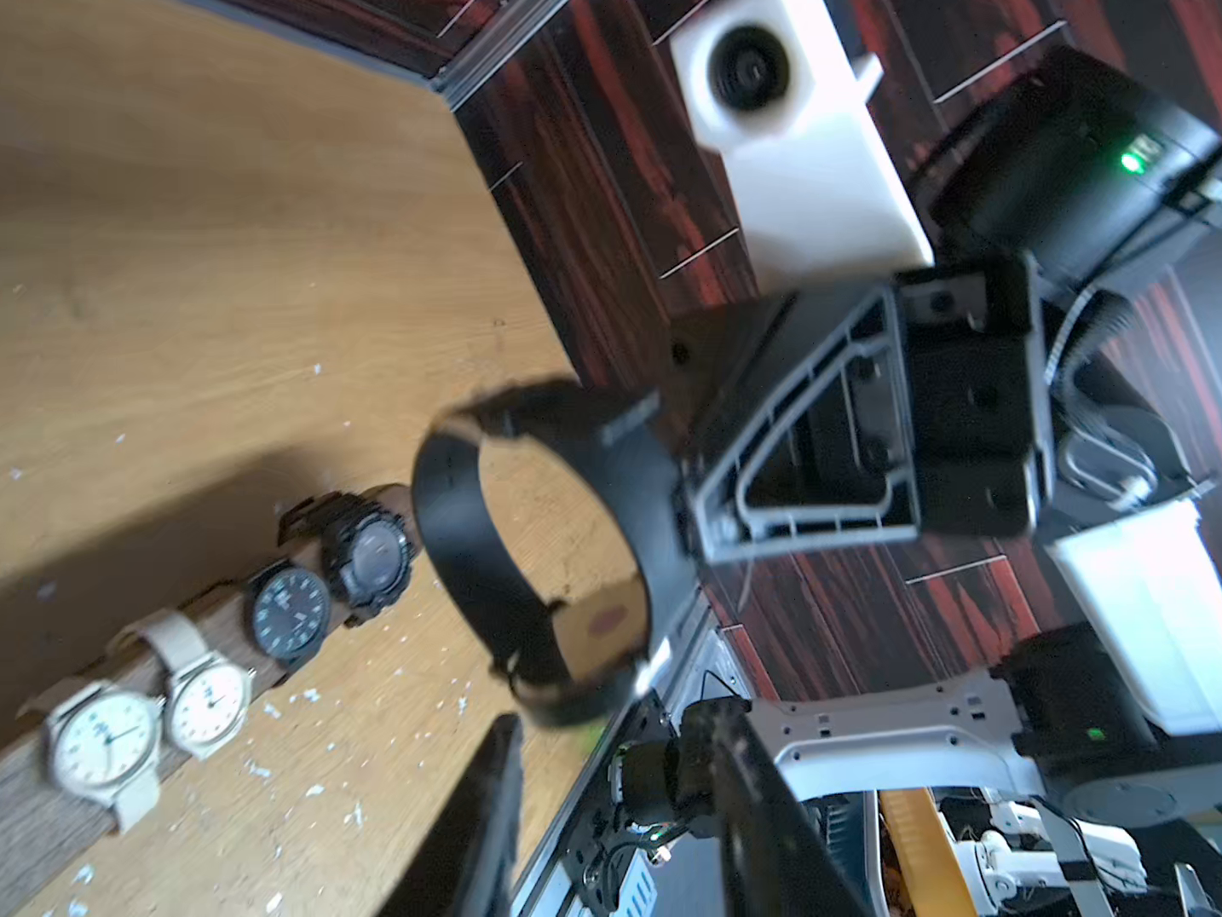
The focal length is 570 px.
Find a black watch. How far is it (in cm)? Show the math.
Pixel: (370, 552)
Opposite edges: (317, 499), (397, 600)
Span in the image = sqrt((397 - 317)^2 + (600 - 499)^2) = 129 px
True span ≈ 7.1 cm
Depth = focal length * true span / span in the image = 570 * 7.1 / 129 = 31.4 cm
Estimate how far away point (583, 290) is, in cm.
78.0
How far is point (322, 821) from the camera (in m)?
0.339
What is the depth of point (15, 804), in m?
0.192
